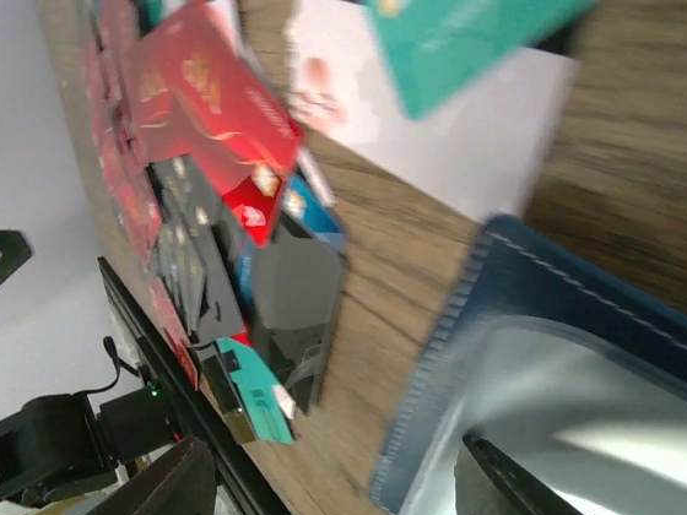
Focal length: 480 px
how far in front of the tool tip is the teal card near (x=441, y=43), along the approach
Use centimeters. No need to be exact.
4 centimeters

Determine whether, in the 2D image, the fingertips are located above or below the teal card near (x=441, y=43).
Below

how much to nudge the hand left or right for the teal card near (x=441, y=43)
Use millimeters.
Right: 22 millimeters

